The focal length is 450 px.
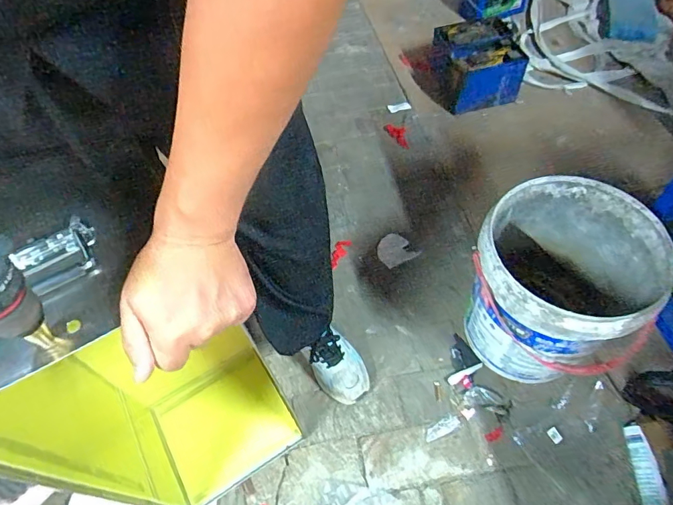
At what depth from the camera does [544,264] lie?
104.2cm

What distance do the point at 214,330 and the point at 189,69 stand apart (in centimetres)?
20.1

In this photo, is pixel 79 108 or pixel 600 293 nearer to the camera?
pixel 79 108

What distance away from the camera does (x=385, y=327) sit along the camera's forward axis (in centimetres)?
109.8

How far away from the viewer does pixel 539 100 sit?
1535 mm

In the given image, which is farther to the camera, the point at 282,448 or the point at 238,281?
the point at 282,448

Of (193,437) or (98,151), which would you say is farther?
(193,437)

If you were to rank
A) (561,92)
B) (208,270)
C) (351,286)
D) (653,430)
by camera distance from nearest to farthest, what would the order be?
(208,270)
(653,430)
(351,286)
(561,92)

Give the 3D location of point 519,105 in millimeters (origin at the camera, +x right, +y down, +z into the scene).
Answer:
(622, -500, 1519)

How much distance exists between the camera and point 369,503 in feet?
2.889

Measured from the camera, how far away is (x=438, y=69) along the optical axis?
1.571 meters

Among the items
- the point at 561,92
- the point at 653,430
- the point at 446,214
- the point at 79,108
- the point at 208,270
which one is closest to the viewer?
the point at 208,270

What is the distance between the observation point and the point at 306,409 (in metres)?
0.996

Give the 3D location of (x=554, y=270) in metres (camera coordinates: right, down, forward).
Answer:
(0.497, 0.041, 1.019)

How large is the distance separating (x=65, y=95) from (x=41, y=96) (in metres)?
0.020

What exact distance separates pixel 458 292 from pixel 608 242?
0.376 m

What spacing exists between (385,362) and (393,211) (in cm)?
48.4

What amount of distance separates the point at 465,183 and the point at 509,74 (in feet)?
1.356

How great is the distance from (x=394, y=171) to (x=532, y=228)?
0.563 metres

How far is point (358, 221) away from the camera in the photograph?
129.2 cm

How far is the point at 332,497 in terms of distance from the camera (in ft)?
2.905

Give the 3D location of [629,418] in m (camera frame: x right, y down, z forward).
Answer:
(0.595, 0.337, 0.905)

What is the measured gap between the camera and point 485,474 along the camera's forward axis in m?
0.907
